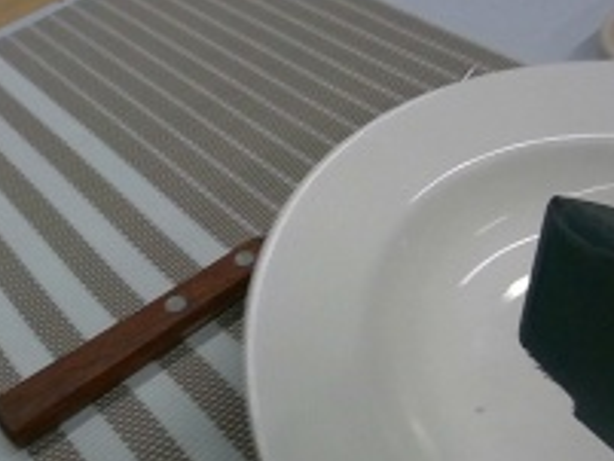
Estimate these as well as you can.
[request] Compare the depth of the plate seen at (520, 392) and the spot at pixel (151, 135); which is closer to the camera? Tell me briefly.
[reply] The plate seen at (520, 392), I think.
[request] Which of the two, the spot at pixel (343, 349) or the spot at pixel (609, 303), is further from the camera? Tell me briefly.
[reply] Farther: the spot at pixel (343, 349)
[request] Is the spot at pixel (600, 459) further away from the camera than the spot at pixel (416, 187)? (yes/no)
[reply] no
[request] How far does the spot at pixel (316, 254) lie from the point of view of this shot? Tell me briefly.
[reply] The spot at pixel (316, 254) sits about 184 mm away.
[request] Any idea how far the plate seen at (520, 392) is from the spot at pixel (600, 459)? Tell me briefly.
[reply] That's roughly 23 mm.
